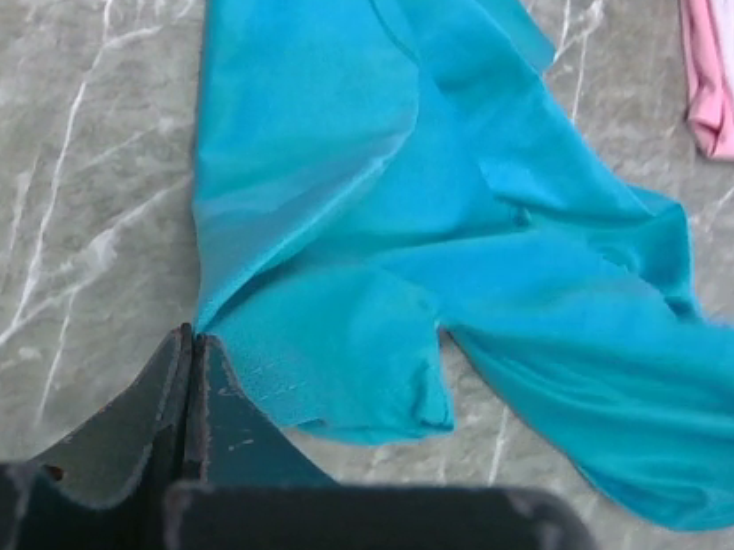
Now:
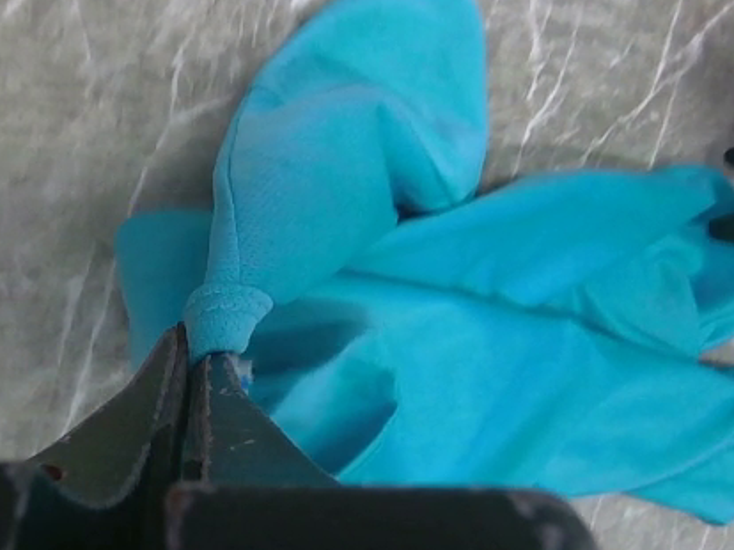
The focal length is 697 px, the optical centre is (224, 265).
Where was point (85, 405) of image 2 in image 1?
[37, 291]
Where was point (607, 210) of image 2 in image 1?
[527, 131]
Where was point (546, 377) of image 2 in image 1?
[496, 290]
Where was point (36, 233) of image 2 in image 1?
out of view
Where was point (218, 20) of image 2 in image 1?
out of view
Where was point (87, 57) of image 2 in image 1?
out of view
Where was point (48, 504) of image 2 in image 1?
on the gripper
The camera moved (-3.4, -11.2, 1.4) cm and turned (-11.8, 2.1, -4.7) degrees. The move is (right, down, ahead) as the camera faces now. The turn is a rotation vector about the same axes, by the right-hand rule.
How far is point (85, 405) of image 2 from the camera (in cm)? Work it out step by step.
In image 1: (37, 291)
Lens distortion: small
Without the rotation = (37, 291) rotated by (11.8, -2.1, 4.7) degrees = (10, 129)
Parallax in y = 129 − 405 = -276 px
Pixels from centre = 129 − 265 = -136 px
Depth = (focal length × move down − pixels from centre × move ahead) / parallax = (697 × (-11.2) − (-136) × 1.4) / (-276) = (-7806.4 − (-190.4)) / (-276) = -7616 / (-276) = 27.6 cm
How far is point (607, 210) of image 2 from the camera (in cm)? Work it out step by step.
In image 1: (527, 131)
Lens distortion: small
Without the rotation = (527, 131) rotated by (11.8, -2.1, 4.7) degrees = (530, 4)
Parallax in y = 4 − 210 = -206 px
Pixels from centre = 4 − 265 = -261 px
Depth = (focal length × move down − pixels from centre × move ahead) / parallax = (697 × (-11.2) − (-261) × 1.4) / (-206) = (-7806.4 − (-365.4)) / (-206) = -7441 / (-206) = 36.1 cm
